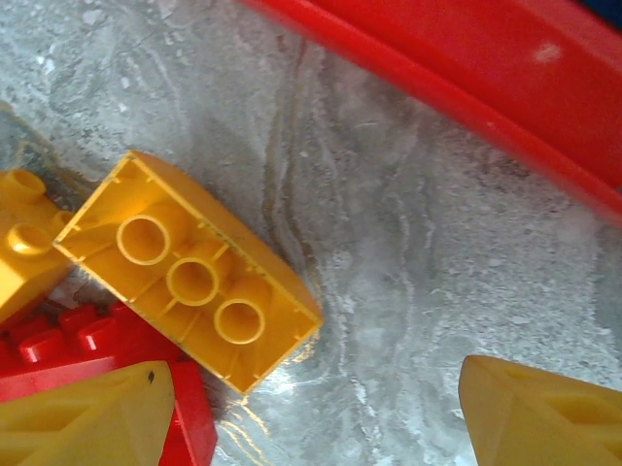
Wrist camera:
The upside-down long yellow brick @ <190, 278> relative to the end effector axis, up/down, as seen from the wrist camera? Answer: I'd say 0.018 metres up.
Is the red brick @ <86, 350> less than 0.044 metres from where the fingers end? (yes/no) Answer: No.
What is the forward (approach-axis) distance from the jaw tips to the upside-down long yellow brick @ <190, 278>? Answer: About 0.017 metres.
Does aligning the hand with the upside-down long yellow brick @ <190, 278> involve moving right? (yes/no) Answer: No.
